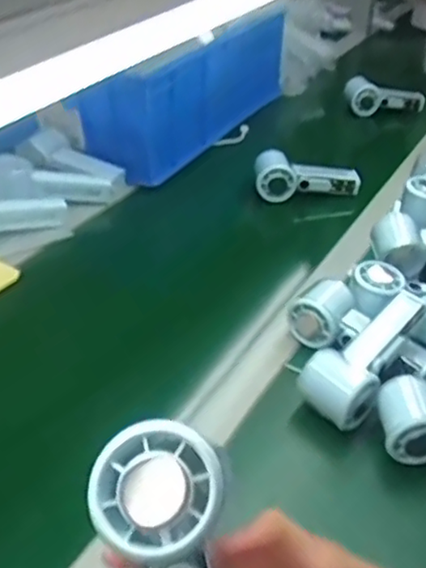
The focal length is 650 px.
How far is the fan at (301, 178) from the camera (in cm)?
94.0
